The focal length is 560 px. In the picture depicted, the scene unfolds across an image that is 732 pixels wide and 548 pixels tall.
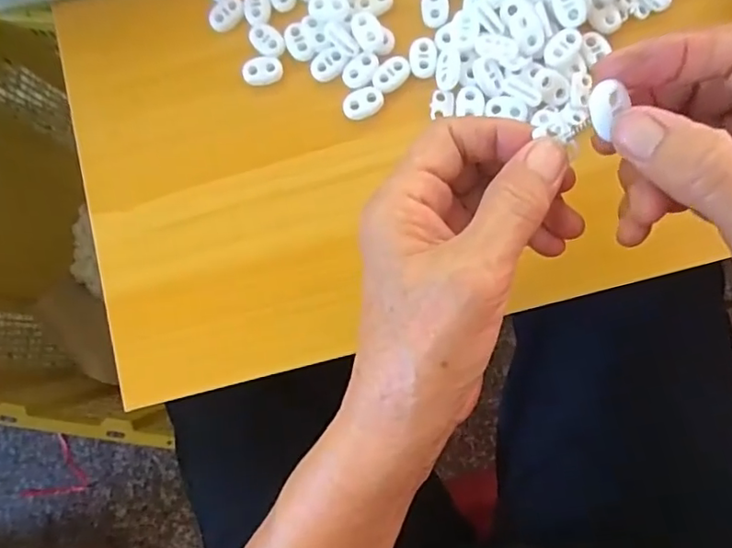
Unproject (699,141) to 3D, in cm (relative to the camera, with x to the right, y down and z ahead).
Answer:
(10.8, -4.3, 18.2)

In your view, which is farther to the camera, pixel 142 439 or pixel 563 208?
pixel 142 439

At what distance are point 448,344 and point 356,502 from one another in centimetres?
7.0

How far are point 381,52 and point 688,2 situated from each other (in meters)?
0.170

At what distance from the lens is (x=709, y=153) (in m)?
0.178

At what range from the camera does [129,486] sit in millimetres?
823

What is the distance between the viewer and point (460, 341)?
7.56 inches

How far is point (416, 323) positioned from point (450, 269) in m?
0.022

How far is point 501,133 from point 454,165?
0.071 ft

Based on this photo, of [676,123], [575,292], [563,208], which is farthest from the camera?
[575,292]

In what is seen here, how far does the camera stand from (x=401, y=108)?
31.0cm

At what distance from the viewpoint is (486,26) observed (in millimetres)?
302

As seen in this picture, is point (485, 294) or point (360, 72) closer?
point (485, 294)

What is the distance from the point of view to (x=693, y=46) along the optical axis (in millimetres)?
188

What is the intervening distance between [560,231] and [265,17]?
0.209 metres

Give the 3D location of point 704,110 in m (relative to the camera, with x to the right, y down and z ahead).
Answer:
(0.130, -0.063, 0.215)

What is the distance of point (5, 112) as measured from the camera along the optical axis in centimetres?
68.0

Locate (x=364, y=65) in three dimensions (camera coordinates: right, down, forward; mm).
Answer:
(-1, -116, 312)

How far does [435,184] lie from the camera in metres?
0.216

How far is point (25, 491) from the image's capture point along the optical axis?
2.733 feet

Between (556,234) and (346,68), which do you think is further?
(346,68)

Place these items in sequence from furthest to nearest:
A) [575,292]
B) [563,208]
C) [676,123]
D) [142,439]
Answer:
[142,439] → [575,292] → [563,208] → [676,123]

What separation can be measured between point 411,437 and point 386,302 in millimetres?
49
